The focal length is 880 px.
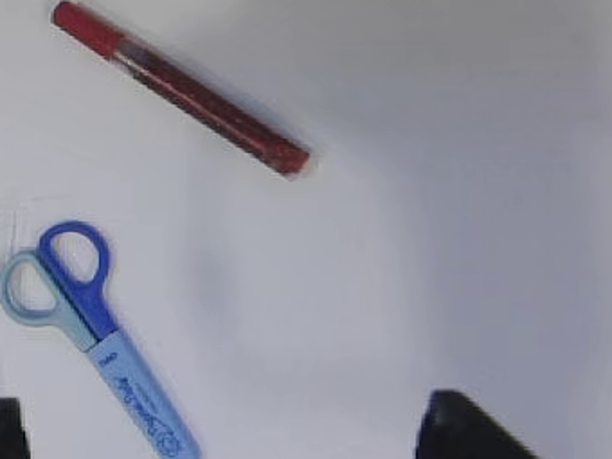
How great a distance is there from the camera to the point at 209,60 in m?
0.389

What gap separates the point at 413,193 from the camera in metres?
0.380

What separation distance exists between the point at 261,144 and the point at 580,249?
0.451ft

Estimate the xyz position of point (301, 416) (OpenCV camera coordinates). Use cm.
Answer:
(-0.2, 8.1, 38.1)

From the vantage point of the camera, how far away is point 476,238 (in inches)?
14.88

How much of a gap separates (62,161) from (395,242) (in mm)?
153

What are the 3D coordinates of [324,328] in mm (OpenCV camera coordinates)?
(8, 43, 381)

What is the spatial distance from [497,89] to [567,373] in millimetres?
121

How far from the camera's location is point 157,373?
386 millimetres

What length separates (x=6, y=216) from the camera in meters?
0.393

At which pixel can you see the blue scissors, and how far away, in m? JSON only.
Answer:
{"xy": [98, 348], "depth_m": 0.381}

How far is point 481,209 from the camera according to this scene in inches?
14.89

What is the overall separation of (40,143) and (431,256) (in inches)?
7.12

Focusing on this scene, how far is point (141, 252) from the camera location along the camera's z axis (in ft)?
1.274

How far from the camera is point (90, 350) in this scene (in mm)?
381
